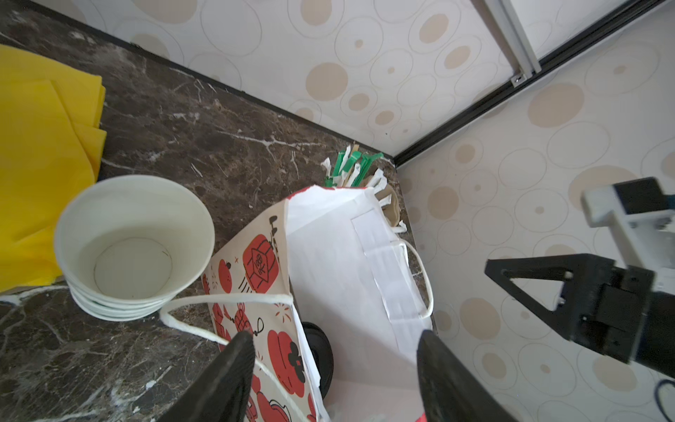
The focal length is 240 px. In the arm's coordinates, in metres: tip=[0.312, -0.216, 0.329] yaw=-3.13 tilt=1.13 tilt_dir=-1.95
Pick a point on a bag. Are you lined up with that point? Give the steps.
Bag: pixel (322, 241)
Where the gripper would land if lowered straight down: (182, 353)
Error right in the picture ≈ 0.106 m
Error up in the picture ≈ 0.123 m
Picture right, in the arm's axes = (cos(yaw), sin(yaw)) = (cos(-3.13), sin(-3.13)) = (-1.000, -0.012)
Picture up, in the arm's axes = (-sin(yaw), cos(yaw)) = (0.012, -1.000)
Move = error right × picture right + error up × picture up = 0.106 × (-1.000, -0.012) + 0.123 × (0.012, -1.000) = (-0.105, -0.124) m
New position = tip + move = (0.312, -0.216) + (-0.105, -0.124) = (0.207, -0.340) m
Distance to move = √((-0.105)² + (-0.124)²) = 0.162 m
Lined up (within 0.02 m)? 0.162 ≥ 0.02, so no
